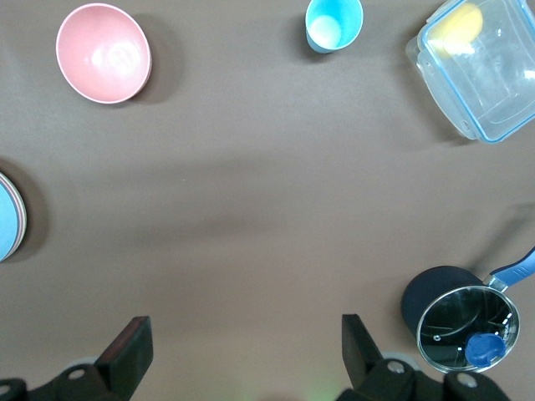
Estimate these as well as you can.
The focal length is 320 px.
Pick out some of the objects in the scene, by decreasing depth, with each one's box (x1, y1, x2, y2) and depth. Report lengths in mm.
glass pot lid: [417, 286, 519, 373], 602 mm
blue plate: [0, 173, 26, 261], 555 mm
blue cup: [305, 0, 364, 53], 503 mm
pink bowl: [56, 3, 151, 104], 502 mm
clear plastic container: [406, 0, 535, 143], 467 mm
yellow lemon: [427, 3, 483, 58], 462 mm

